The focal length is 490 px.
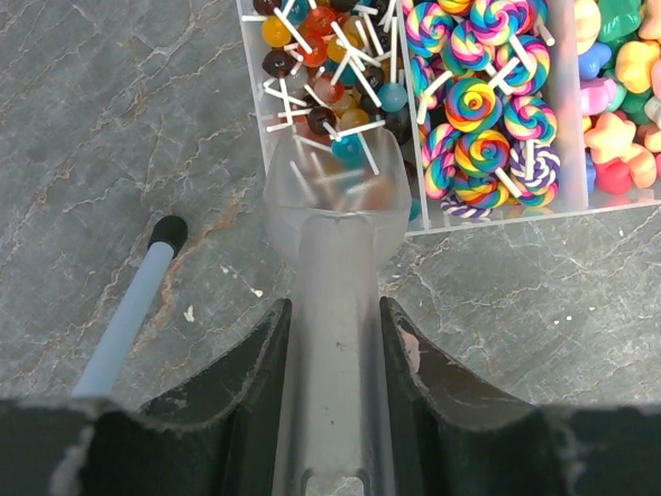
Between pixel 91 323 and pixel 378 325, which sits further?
pixel 91 323

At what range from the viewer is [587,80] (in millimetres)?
225

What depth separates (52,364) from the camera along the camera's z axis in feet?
1.09

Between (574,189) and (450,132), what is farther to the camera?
(450,132)

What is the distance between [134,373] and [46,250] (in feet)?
0.32

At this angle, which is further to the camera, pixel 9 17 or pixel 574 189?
pixel 9 17

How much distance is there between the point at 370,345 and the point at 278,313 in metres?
0.03

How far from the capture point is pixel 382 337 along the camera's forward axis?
11.4cm

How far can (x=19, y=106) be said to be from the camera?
0.998ft

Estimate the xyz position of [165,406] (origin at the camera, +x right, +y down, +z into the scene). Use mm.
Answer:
(-24, 23, 72)

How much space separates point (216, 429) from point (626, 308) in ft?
0.93

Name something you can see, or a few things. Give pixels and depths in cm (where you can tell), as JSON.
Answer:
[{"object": "translucent scoop", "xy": [336, 201]}, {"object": "blue tripod leg", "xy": [128, 313], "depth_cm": 23.1}]

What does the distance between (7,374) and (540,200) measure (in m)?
0.36

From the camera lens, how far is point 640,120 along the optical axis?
237 millimetres

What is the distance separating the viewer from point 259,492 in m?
0.08

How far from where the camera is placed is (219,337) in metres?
0.31

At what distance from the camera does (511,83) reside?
0.751 feet

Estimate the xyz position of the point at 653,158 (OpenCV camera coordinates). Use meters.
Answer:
(0.158, -0.044, 0.231)
